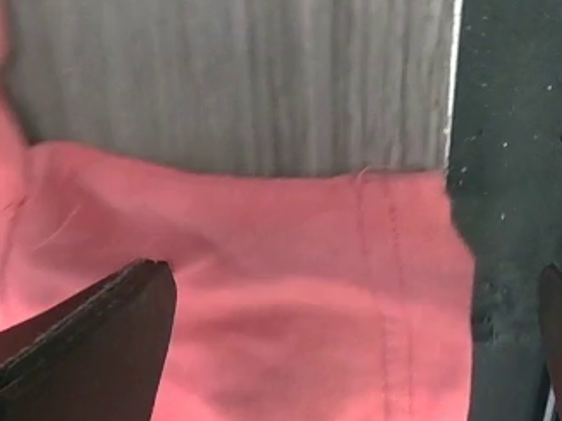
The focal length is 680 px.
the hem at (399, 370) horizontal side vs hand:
right
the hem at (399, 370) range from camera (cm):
17
